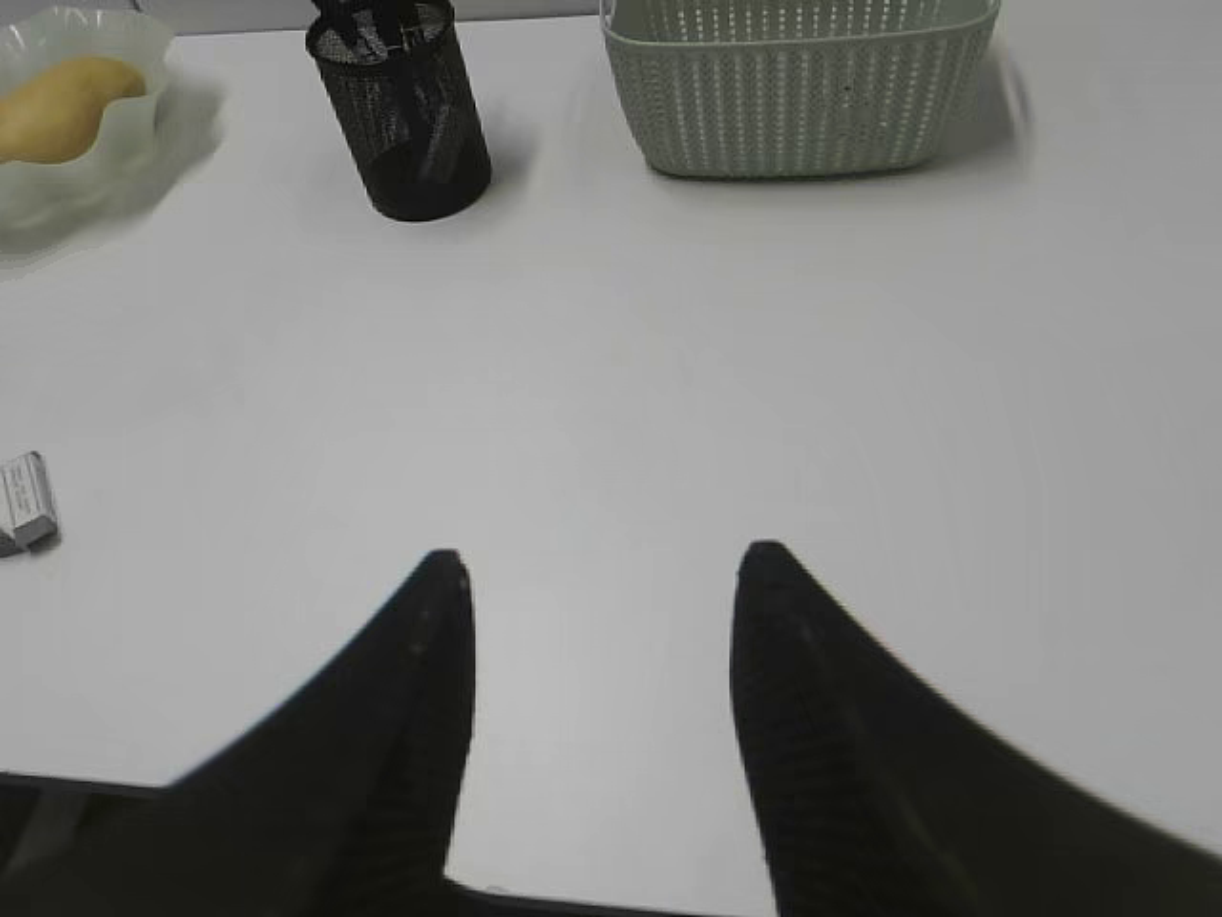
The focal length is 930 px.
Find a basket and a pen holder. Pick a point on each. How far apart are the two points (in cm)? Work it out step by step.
Basket: pixel (804, 86), depth ~ 45.7 cm
Pen holder: pixel (401, 115), depth ~ 48.5 cm
Gap in the image plane ~ 20.2 cm
Depth gap = 48.5 - 45.7 = 2.8 cm
Distance = sqrt(gap in the image plane**2 + depth gap**2) = sqrt(20.2**2 + 2.8**2) = 20.4 cm
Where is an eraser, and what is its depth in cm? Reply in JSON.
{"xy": [21, 499], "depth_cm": 43.0}
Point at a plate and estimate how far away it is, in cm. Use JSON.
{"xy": [94, 191], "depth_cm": 58.3}
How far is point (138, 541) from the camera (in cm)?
41.9
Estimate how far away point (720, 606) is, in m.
0.36
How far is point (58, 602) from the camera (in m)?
0.41
